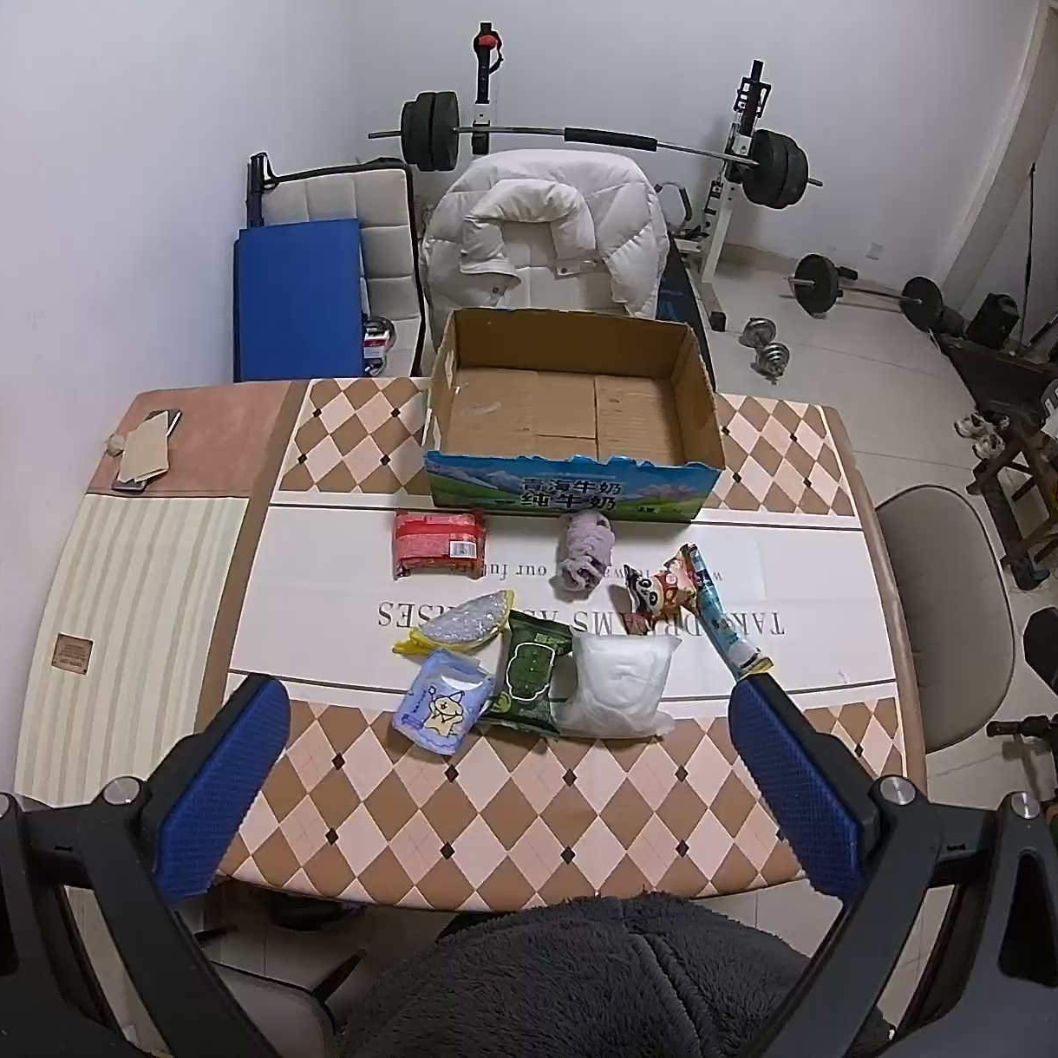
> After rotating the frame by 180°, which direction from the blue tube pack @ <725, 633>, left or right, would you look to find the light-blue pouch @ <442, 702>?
right
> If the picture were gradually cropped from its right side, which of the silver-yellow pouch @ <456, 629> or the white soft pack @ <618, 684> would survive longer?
the silver-yellow pouch
